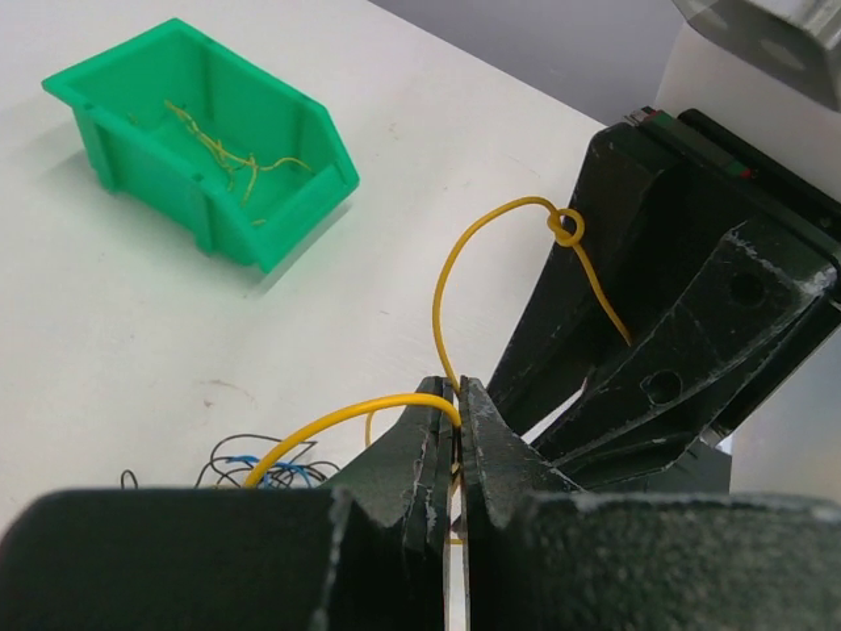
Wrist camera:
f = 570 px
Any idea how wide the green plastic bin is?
0.131 m

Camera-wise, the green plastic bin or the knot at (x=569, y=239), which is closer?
the knot

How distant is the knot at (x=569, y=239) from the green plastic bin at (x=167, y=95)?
0.426 m

